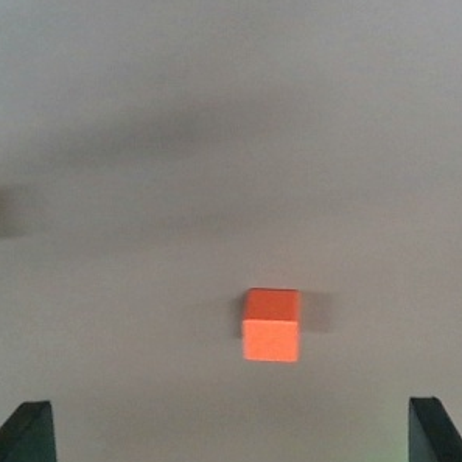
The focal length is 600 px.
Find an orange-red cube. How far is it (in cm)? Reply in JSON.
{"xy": [273, 310], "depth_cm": 57.4}
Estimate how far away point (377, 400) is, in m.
0.662
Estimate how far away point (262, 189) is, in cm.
54.9
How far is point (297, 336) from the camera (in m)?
0.567
